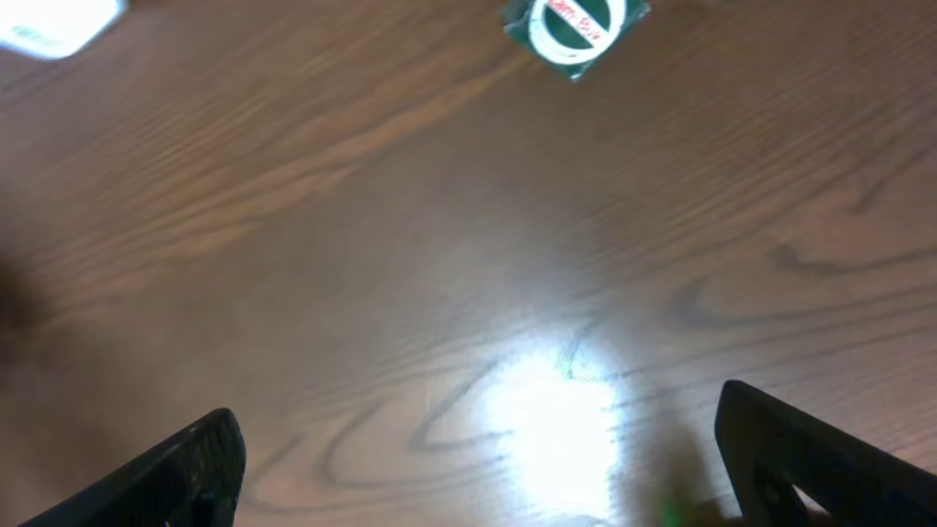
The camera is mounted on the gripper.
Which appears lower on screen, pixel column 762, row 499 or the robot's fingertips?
pixel column 762, row 499
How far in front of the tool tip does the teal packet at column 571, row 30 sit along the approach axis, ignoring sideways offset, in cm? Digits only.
24.9
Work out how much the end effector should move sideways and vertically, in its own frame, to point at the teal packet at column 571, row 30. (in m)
right: 0.064, up: 0.080
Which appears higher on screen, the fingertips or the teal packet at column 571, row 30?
the teal packet at column 571, row 30
